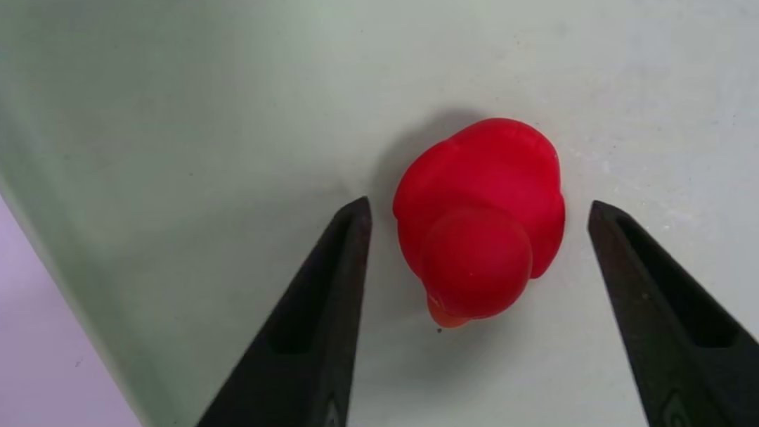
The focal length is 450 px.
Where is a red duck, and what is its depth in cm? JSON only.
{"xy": [481, 220], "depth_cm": 10.2}
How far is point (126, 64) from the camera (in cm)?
12.5
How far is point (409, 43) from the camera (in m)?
0.129
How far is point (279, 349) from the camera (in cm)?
8.4
